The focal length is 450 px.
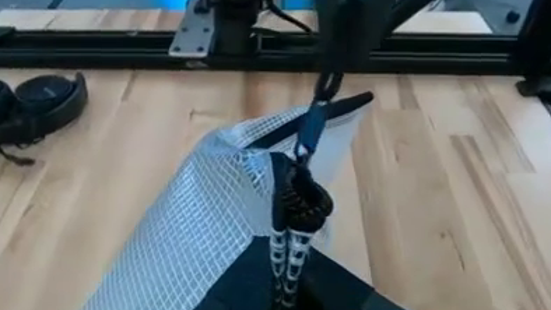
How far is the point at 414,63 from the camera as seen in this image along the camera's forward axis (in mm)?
588

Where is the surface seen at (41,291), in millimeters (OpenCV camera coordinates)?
(-186, 108, 338)

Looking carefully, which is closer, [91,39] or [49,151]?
[49,151]

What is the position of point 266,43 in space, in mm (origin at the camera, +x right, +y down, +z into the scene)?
(-13, -147, 612)

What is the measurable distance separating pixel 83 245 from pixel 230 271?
0.34 metres

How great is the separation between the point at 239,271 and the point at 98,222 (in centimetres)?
35.1

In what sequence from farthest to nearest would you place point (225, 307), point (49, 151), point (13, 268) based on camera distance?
point (49, 151) > point (13, 268) > point (225, 307)

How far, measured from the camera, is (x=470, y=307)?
34.4 centimetres

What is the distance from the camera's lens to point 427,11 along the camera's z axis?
0.72m

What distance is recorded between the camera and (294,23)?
2.013 ft

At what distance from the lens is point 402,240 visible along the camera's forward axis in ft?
1.28

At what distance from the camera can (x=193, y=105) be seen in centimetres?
53.4

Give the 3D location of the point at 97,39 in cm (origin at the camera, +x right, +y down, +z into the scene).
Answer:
(-24.9, -16.1, 62.1)

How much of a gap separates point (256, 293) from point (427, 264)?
1.092ft

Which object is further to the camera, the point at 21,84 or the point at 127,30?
the point at 127,30

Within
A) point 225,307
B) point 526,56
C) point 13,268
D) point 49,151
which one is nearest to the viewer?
point 225,307

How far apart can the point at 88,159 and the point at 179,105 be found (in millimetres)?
128

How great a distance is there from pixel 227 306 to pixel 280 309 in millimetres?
25

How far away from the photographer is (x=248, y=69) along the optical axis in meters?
0.59

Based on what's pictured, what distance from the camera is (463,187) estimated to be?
1.451ft

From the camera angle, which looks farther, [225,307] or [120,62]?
[120,62]

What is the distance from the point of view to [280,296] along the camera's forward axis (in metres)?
0.09

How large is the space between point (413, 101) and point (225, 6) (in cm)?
24.9
